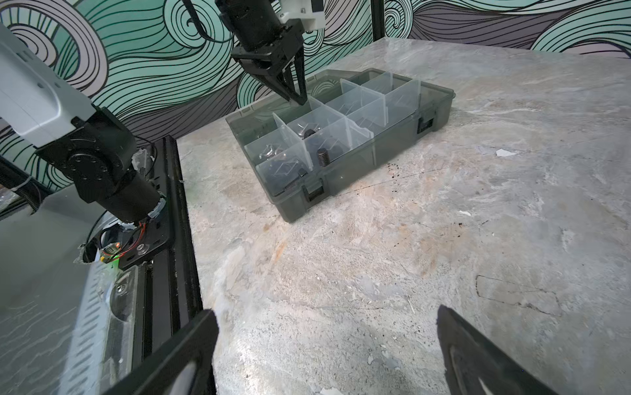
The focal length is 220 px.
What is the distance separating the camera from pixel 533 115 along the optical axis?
0.322 m

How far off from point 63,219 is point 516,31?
3.247 feet

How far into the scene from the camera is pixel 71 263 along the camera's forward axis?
334 millimetres

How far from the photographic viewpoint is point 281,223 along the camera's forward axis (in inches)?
11.59

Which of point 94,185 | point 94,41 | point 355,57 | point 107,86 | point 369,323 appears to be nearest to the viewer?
point 369,323

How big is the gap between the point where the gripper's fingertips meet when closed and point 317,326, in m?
0.124

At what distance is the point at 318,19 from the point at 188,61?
399mm

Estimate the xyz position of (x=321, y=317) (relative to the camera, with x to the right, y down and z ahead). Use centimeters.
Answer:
(-0.3, 10.7, 20.6)

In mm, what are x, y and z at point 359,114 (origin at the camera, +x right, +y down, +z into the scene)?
(53, -110, 331)

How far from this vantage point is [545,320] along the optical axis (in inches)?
6.57

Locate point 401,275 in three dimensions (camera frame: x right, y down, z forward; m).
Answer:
(0.074, 0.074, 0.214)

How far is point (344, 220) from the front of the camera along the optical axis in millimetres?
274

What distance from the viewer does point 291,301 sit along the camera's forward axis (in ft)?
0.730

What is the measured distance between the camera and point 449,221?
241 millimetres

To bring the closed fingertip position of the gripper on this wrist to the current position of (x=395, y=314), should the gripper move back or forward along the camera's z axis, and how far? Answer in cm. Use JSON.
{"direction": "forward", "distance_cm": 9.9}

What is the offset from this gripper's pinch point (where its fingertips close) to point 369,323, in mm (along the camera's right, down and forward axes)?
(41, 55, 99)

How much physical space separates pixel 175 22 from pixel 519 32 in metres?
0.760

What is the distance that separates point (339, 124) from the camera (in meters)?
0.323

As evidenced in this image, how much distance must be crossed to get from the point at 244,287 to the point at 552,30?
0.694 m

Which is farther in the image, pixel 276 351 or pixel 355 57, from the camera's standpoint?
pixel 355 57

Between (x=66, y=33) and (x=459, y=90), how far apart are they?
0.761 m

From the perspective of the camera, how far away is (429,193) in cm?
27.2

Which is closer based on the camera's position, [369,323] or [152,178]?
[369,323]

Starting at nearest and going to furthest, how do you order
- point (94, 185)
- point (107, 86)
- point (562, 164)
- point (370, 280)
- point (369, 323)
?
point (369, 323), point (370, 280), point (562, 164), point (94, 185), point (107, 86)

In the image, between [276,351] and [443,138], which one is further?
[443,138]

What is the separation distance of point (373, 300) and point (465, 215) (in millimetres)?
133

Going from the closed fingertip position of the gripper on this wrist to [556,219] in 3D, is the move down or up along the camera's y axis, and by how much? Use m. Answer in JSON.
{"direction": "up", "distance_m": 0.027}
